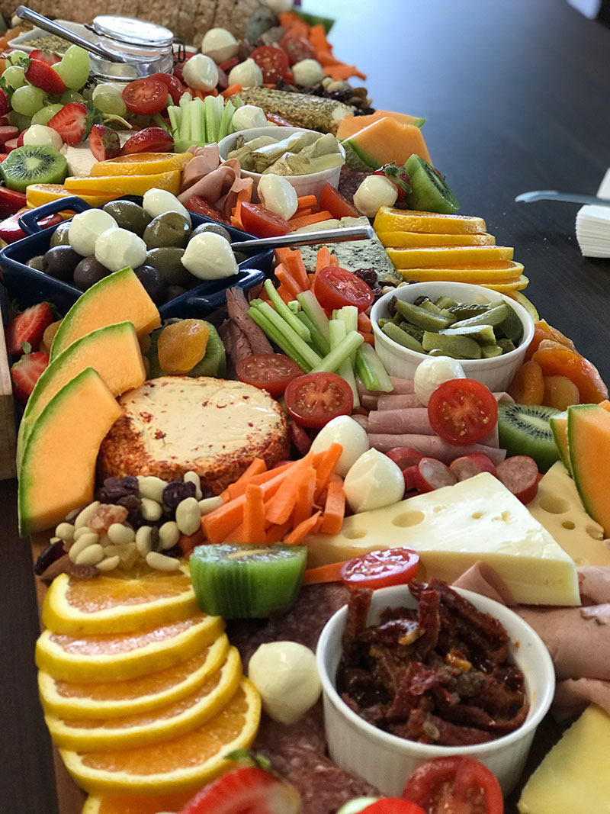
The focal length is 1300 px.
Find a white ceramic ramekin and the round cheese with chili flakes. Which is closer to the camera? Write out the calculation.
White ceramic ramekin: at (409, 754), depth ≈ 43.9 cm
Round cheese with chili flakes: at (194, 432), depth ≈ 59.2 cm
Depths: 43.9 < 59.2
Closer to the camera: white ceramic ramekin
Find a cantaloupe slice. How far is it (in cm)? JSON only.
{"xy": [63, 452], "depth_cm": 56.5}
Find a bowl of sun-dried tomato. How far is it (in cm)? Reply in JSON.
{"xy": [431, 682], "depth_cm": 45.1}
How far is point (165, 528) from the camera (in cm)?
53.4
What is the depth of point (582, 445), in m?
0.570
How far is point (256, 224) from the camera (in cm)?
76.4
